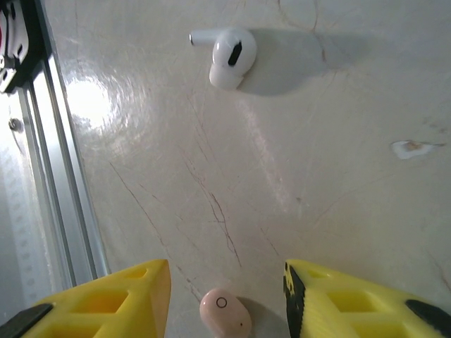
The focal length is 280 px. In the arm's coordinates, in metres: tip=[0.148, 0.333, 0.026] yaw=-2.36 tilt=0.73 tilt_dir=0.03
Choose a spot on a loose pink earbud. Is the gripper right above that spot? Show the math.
Loose pink earbud: pixel (225, 313)
Spot straight below the gripper: (251, 260)
Error right in the image ~ -0.008 m
Error up in the image ~ -0.021 m
Image right, in the arm's axes = (cos(yaw), sin(yaw)) = (cos(-2.36), sin(-2.36)) = (-0.710, -0.704)
Image up, in the arm's axes = (-sin(yaw), cos(yaw)) = (0.704, -0.710)
Move = error right * image right + error up * image up = -0.008 * (-0.710, -0.704) + (-0.021) * (0.704, -0.710) = (-0.009, 0.021) m
Target = tip + move = (0.148, 0.333) + (-0.009, 0.021) = (0.139, 0.354) m
Distance to move = sqrt((-0.009)**2 + 0.021**2) = 0.023 m
Lined up (within 0.02 m)? 0.023 >= 0.02, so no
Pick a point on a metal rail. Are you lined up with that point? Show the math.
Metal rail: pixel (50, 177)
Spot straight below the gripper: (251, 260)
Error right in the image ~ -0.173 m
Error up in the image ~ 0.033 m
Image right, in the arm's axes = (cos(yaw), sin(yaw)) = (cos(-2.36), sin(-2.36)) = (-0.710, -0.704)
Image up, in the arm's axes = (-sin(yaw), cos(yaw)) = (0.704, -0.710)
Move = error right * image right + error up * image up = -0.173 * (-0.710, -0.704) + 0.033 * (0.704, -0.710) = (0.146, 0.098) m
Target = tip + move = (0.148, 0.333) + (0.146, 0.098) = (0.294, 0.431) m
Distance to move = sqrt(0.146**2 + 0.098**2) = 0.176 m
Lined up (within 0.02 m)? 0.176 >= 0.02, so no
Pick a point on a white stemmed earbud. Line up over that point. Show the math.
White stemmed earbud: pixel (226, 53)
Spot straight below the gripper: (251, 260)
Error right in the image ~ 0.000 m
Error up in the image ~ 0.076 m
Image right, in the arm's axes = (cos(yaw), sin(yaw)) = (cos(-2.36), sin(-2.36)) = (-0.710, -0.704)
Image up, in the arm's axes = (-sin(yaw), cos(yaw)) = (0.704, -0.710)
Move = error right * image right + error up * image up = 0.000 * (-0.710, -0.704) + 0.076 * (0.704, -0.710) = (0.054, -0.054) m
Target = tip + move = (0.148, 0.333) + (0.054, -0.054) = (0.202, 0.279) m
Distance to move = sqrt(0.054**2 + (-0.054)**2) = 0.076 m
Lined up already (within 0.02 m)? 0.076 >= 0.02, so no
